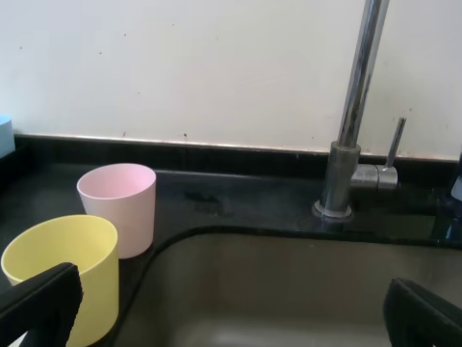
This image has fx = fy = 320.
### How far would the fingers have to move in a straight line to touch the faucet at pixel 356,106? Answer in a sentence.
The faucet at pixel 356,106 is 32.9 centimetres away.

